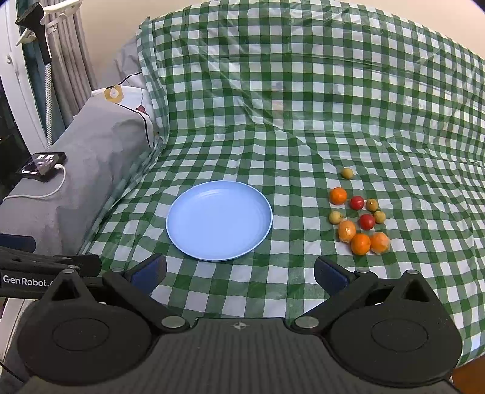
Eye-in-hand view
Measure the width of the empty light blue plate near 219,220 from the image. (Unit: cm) 20
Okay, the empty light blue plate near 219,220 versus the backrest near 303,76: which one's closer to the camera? empty light blue plate
